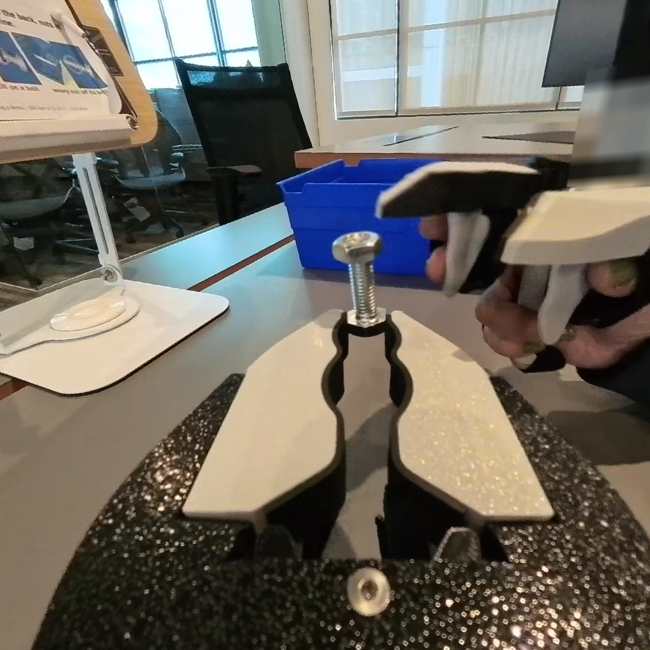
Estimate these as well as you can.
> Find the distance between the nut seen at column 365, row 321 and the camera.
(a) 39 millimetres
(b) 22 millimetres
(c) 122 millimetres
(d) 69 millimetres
c
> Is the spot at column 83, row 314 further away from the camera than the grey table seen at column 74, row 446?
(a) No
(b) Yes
b
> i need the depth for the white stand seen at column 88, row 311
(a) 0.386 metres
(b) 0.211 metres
a
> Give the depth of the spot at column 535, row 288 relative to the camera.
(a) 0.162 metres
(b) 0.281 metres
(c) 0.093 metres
a
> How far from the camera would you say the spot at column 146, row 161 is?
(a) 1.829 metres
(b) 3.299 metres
b
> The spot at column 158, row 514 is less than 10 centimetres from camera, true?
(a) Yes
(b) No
a
